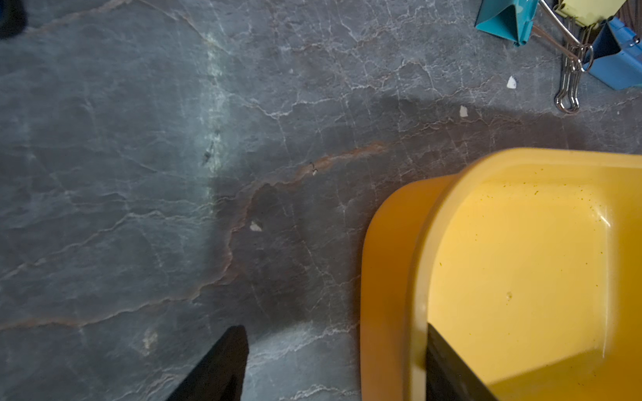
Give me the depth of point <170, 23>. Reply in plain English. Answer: The camera is 11.6 centimetres from point <170, 23>.
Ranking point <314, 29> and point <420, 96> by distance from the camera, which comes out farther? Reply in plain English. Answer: Point <420, 96>, it's more distant.
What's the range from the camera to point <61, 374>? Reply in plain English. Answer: I'd say 11.0 centimetres.
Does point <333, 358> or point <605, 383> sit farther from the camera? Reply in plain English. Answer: Point <605, 383> is more distant.
